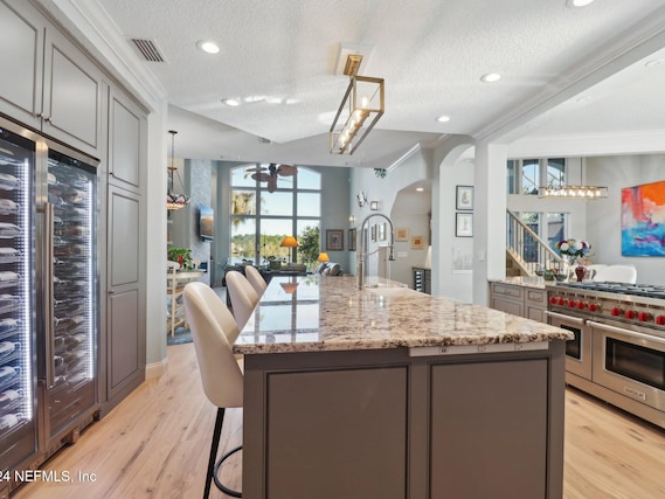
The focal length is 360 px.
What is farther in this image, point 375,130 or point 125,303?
point 375,130

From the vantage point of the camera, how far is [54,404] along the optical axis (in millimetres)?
1945

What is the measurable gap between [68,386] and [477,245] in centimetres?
392

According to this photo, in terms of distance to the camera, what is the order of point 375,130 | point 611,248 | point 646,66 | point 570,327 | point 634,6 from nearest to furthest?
point 634,6, point 646,66, point 570,327, point 375,130, point 611,248

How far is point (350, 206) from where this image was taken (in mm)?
13222

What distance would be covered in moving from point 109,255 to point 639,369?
371 cm

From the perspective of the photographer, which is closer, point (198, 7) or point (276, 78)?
point (198, 7)

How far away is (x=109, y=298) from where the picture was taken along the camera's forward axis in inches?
99.7

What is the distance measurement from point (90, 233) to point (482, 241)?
12.1 ft

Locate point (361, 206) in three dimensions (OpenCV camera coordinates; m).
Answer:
(0.89, -1.30, 10.75)

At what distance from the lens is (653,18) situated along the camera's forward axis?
198 centimetres

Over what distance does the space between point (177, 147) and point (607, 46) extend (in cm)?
545

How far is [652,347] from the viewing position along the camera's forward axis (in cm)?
224

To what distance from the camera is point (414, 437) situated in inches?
45.8

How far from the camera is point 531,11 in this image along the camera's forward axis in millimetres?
1960

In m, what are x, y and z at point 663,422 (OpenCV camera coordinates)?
(2.06, 1.08, 2.18)

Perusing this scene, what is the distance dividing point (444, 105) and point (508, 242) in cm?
368

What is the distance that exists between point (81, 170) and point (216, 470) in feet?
6.20

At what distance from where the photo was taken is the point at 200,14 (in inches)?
81.9

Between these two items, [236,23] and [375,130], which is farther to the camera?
[375,130]

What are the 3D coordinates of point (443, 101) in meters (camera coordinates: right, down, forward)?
(1.00, -1.34, 3.21)

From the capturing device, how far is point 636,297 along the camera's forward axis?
2.38m

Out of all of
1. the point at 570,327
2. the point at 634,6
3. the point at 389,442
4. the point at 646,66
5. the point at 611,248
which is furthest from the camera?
the point at 611,248
